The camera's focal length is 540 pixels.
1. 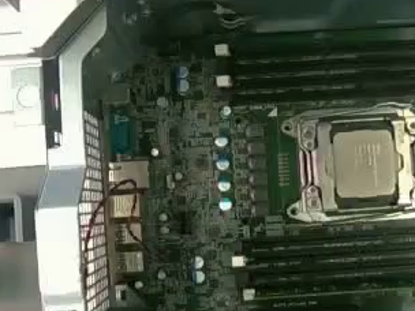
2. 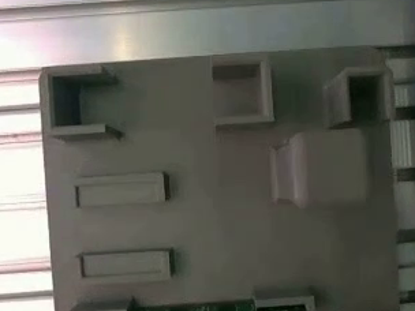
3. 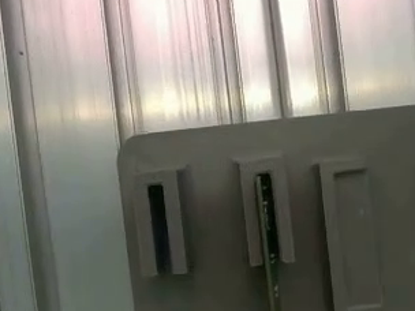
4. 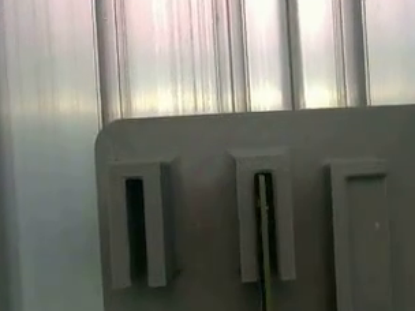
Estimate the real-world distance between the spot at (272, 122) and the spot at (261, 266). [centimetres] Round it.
around 5 cm
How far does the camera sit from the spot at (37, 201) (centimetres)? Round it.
around 18 cm
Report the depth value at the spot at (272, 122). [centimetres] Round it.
around 17 cm
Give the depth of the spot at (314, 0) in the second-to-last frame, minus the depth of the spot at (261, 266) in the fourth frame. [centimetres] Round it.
5 cm
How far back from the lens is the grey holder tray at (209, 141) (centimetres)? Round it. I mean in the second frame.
around 34 cm
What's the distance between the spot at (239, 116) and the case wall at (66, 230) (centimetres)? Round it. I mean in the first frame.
around 18 cm
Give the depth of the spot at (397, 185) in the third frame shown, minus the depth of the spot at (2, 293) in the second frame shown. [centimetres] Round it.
-15 cm
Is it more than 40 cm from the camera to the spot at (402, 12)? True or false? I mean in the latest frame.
false
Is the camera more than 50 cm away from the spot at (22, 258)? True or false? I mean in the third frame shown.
false
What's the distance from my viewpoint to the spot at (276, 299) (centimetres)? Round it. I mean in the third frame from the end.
around 31 cm
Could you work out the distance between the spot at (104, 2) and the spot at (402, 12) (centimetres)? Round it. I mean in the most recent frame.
around 10 cm
